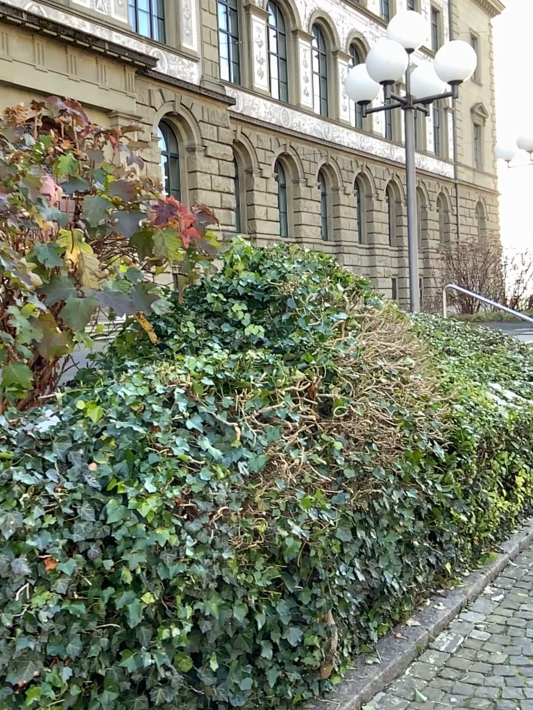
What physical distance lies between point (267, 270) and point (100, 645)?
2237 millimetres

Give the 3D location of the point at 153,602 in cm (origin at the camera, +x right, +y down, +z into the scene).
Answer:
(-36, 79, 245)

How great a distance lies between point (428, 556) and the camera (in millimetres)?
4186

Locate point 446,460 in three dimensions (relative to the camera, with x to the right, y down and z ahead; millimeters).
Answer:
(1078, 630, 4636)

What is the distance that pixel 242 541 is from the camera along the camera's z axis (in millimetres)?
2827

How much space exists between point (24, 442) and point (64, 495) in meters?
0.21

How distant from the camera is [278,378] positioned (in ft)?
10.4

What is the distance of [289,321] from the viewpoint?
3.79m

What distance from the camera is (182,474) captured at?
8.62 ft

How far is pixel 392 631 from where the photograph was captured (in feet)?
12.5

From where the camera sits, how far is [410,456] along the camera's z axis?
4.00 m

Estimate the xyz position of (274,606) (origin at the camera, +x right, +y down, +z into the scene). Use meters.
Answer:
(0.03, 0.97, 2.98)

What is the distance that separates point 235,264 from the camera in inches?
160

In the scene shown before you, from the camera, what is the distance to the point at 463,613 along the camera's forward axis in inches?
161

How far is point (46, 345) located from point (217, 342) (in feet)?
2.72

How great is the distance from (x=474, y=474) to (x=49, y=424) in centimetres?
320

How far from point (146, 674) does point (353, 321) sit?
2178 millimetres
